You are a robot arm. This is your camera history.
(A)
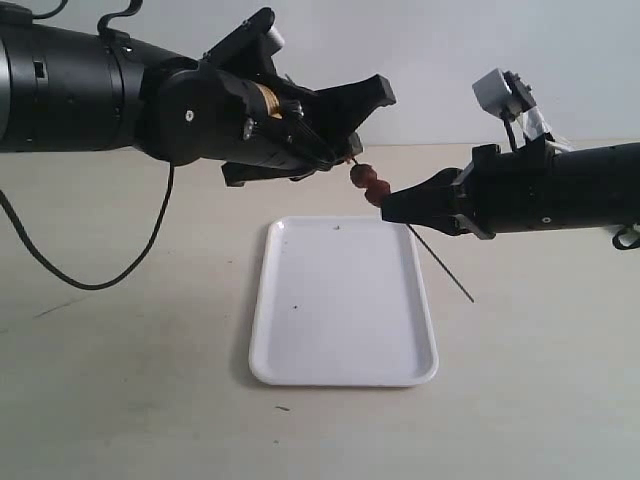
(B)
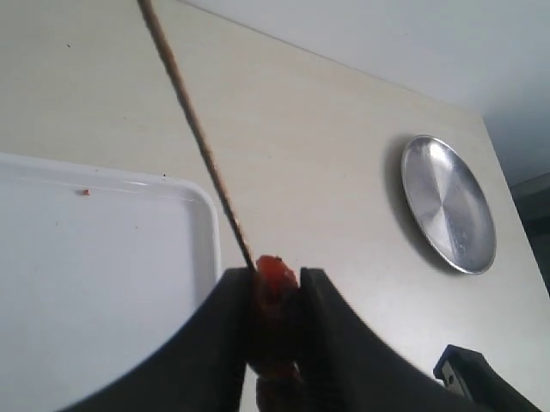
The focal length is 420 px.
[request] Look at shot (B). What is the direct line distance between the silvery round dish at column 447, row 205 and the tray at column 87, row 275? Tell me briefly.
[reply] Close to 48.9 centimeters.
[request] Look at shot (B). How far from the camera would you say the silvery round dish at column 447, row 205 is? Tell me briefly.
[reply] About 60.1 centimeters from the camera.
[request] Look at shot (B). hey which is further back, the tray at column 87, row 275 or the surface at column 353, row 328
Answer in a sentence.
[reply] The tray at column 87, row 275 is more distant.
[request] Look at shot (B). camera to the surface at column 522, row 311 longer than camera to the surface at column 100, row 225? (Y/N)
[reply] Y
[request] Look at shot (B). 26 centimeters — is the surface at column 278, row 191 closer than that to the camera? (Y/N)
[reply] N
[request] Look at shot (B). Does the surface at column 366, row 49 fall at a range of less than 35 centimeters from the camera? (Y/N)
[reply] N
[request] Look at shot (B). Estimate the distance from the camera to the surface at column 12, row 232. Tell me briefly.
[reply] Around 26.5 centimeters.
